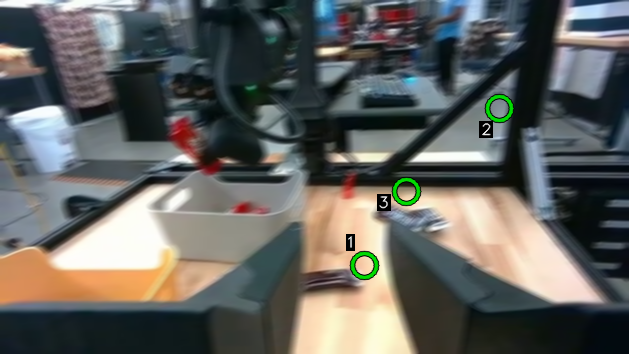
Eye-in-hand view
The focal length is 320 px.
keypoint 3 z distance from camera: 58 centimetres.
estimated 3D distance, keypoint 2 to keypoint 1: 429 centimetres.
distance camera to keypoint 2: 394 centimetres.
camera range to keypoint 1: 41 centimetres.
